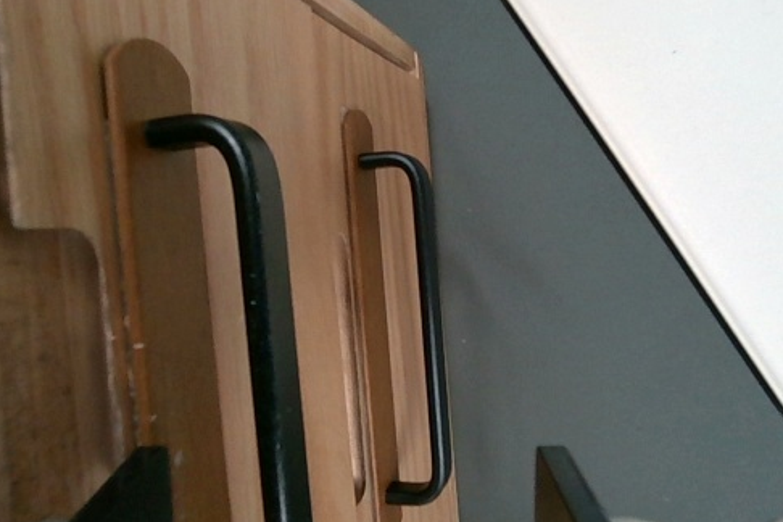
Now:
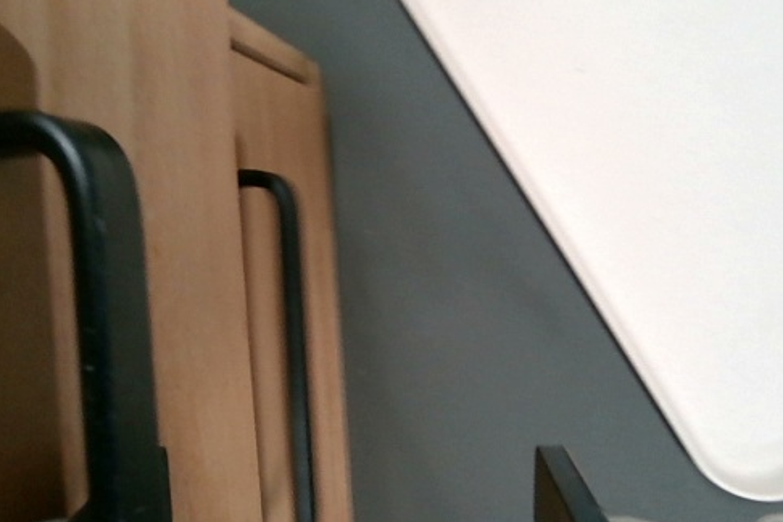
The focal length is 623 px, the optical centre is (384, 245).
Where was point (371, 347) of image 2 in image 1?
[473, 317]
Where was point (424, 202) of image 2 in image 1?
[523, 180]
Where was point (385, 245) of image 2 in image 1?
[486, 221]
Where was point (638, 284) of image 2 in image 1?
[734, 253]
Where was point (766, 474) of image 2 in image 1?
out of view
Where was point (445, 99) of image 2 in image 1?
[543, 82]
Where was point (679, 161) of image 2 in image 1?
[774, 135]
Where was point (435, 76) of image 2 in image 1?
[533, 61]
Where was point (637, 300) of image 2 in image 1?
[733, 268]
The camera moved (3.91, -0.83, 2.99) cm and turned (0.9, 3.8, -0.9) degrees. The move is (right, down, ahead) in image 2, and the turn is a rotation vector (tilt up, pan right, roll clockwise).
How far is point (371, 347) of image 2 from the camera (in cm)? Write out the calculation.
In image 1: (473, 317)
Lens distortion: small
With the camera's turn undone = (473, 317) rotated by (-0.9, -3.8, 0.9) degrees = (430, 327)
Parallax in x = 430 - 371 = 59 px
Pixels from centre = 430 - 384 = 46 px
Depth = (focal length · move right - pixels from centre · move ahead) / parallax = (623 · 3.91 - 46 · 2.99) / 59 = (2435.93 - 137.54) / 59 = 2298.39 / 59 = 39.0 cm
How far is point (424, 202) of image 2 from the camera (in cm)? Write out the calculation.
In image 1: (523, 180)
Lens distortion: small
With the camera's turn undone = (523, 180) rotated by (-0.9, -3.8, 0.9) degrees = (481, 192)
Parallax in x = 481 - 424 = 57 px
Pixels from centre = 481 - 384 = 97 px
Depth = (focal length · move right - pixels from centre · move ahead) / parallax = (623 · 3.91 - 97 · 2.99) / 57 = (2435.93 - 290.03) / 57 = 2145.9 / 57 = 37.6 cm
